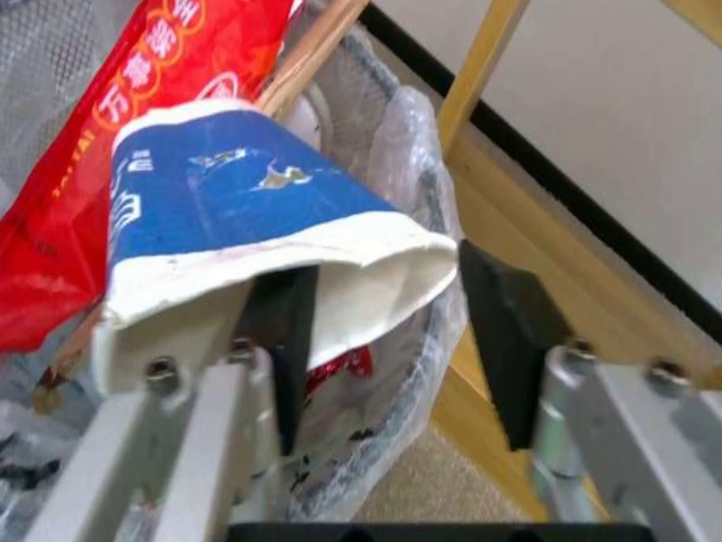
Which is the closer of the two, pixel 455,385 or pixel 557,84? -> Pixel 455,385.
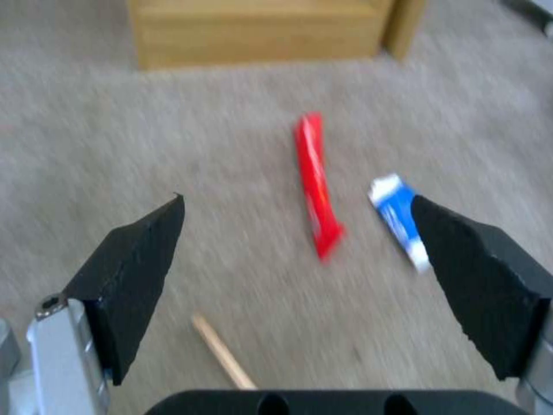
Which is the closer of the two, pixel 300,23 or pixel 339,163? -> Pixel 339,163.
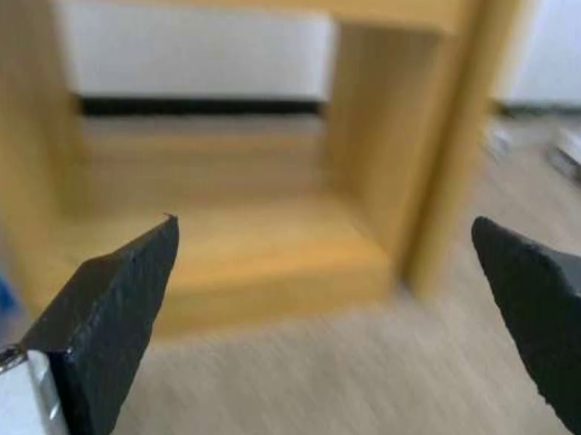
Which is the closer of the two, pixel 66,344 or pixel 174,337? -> Pixel 66,344.
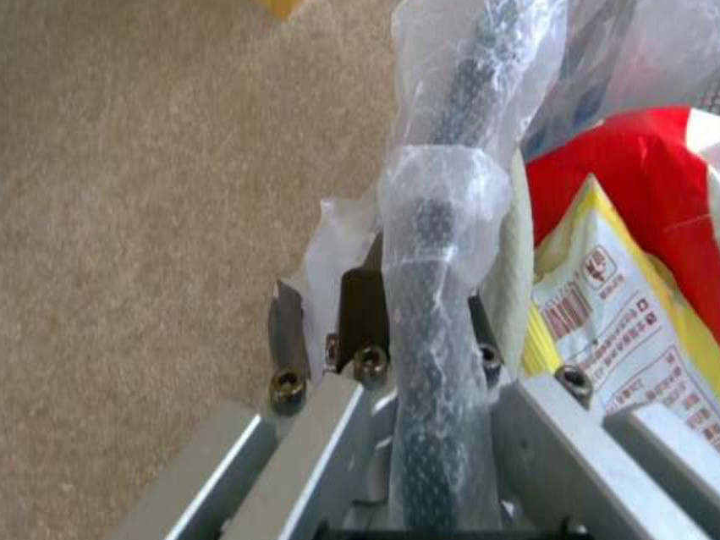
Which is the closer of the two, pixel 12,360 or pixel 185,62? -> Pixel 12,360.
